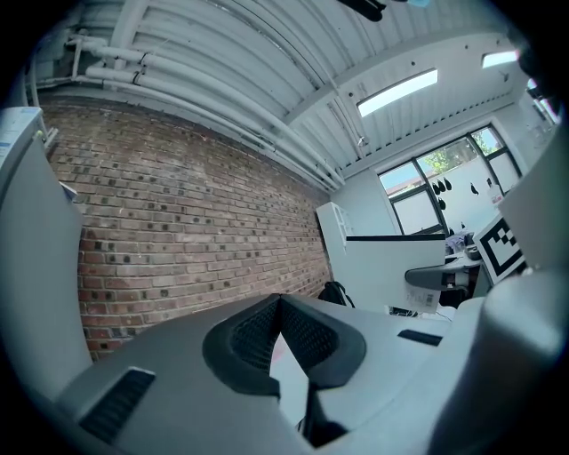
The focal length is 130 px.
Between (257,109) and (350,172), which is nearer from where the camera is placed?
(257,109)

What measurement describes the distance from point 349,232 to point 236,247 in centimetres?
190.4

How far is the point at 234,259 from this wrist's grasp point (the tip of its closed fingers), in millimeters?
849

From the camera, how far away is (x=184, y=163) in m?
0.779

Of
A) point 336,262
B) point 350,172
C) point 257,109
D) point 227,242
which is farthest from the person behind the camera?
point 350,172

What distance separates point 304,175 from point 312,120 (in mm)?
867

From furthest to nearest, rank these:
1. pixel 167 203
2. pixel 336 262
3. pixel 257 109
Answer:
pixel 336 262
pixel 257 109
pixel 167 203

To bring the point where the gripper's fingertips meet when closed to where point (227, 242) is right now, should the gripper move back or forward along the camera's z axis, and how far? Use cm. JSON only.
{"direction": "forward", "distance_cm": 76.3}

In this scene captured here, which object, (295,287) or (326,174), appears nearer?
(295,287)

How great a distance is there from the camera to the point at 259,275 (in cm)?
97.4

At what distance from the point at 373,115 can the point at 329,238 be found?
2.028m

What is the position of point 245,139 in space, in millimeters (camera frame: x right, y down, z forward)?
(-421, -1017, 1345)

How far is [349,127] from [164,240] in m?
2.560

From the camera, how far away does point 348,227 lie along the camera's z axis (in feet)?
6.927

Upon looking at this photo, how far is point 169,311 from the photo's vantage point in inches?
19.26

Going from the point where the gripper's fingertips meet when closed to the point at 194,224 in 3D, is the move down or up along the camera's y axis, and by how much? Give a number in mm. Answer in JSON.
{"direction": "up", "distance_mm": 74}

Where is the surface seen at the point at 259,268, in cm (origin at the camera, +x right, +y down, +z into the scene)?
(-18.0, 31.5, 99.5)

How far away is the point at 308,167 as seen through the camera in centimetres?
197.0

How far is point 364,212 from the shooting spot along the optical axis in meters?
2.495

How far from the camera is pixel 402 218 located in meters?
2.264

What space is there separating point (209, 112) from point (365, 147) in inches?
105.47

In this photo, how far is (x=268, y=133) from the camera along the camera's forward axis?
1247 mm

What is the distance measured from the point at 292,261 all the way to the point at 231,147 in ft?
4.221

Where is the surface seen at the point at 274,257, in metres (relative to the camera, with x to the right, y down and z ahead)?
(-0.073, 0.256, 1.145)

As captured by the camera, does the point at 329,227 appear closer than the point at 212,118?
No

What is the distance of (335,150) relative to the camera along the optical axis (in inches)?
84.93

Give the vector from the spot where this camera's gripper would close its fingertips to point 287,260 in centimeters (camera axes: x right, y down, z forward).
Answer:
(3.8, 26.2, 114.5)
